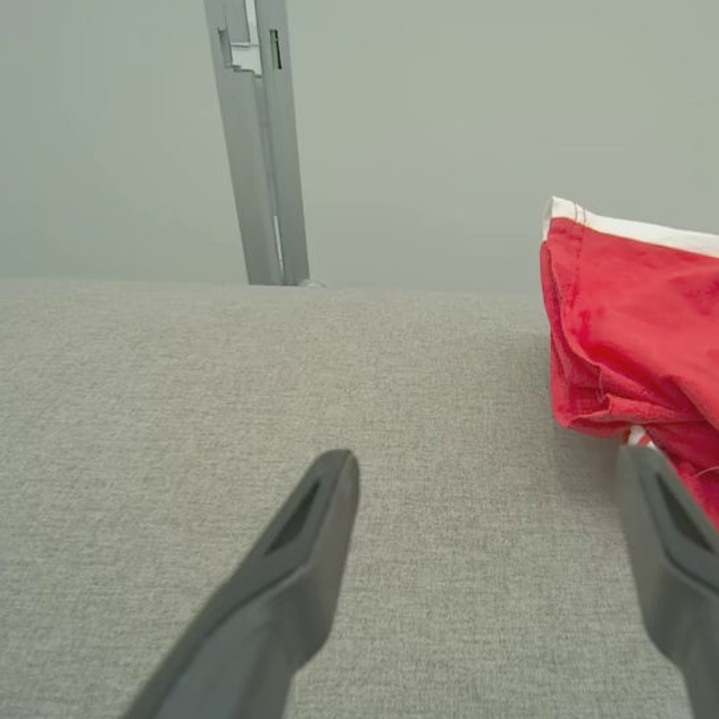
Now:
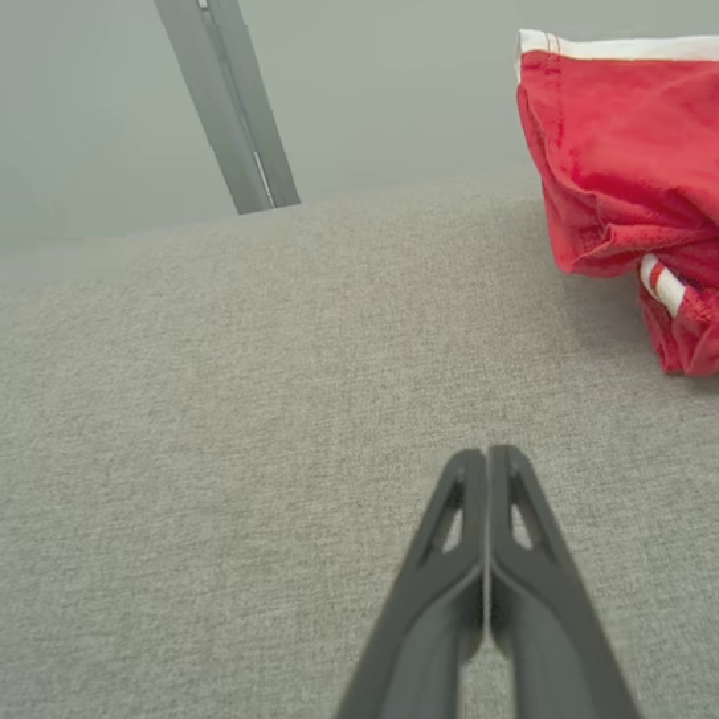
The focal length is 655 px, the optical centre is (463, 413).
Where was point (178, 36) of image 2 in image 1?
[228, 105]
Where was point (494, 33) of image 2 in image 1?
[519, 164]
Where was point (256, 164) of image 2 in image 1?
[274, 228]
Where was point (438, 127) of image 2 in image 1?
[452, 235]
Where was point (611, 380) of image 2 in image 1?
[586, 529]
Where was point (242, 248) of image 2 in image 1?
[257, 325]
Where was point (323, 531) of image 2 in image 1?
hidden
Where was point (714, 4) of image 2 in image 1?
[718, 179]
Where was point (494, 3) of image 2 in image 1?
[524, 139]
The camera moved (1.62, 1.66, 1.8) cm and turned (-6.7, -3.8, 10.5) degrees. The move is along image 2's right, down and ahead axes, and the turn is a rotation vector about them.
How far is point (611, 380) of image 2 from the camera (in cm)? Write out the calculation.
Same point in image 1: (586, 529)
Lens distortion: small
Without the rotation = (586, 529) rotated by (6.7, 3.8, -10.5) degrees = (642, 425)
Shift in y = 425 - 380 = 45 px
Pixels from centre = 425 - 413 = 12 px
Depth = (focal length × move down - pixels from centre × move ahead) / shift = (655 × 1.66 - 12 × 1.8) / 45 = (1087.3 - 21.6) / 45 = 1065.7 / 45 = 23.7 cm
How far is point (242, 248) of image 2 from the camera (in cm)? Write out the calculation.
Same point in image 1: (257, 325)
Lens distortion: small
Without the rotation = (257, 325) rotated by (6.7, 3.8, -10.5) degrees = (281, 284)
Shift in x = 281 - 242 = 39 px
Pixels from centre = 281 - 463 = -182 px
Depth = (focal length × move right - pixels from centre × move ahead) / shift = (655 × 1.62 - (-182) × 1.8) / 39 = (1061.1 - (-327.6)) / 39 = 1388.7 / 39 = 35.6 cm
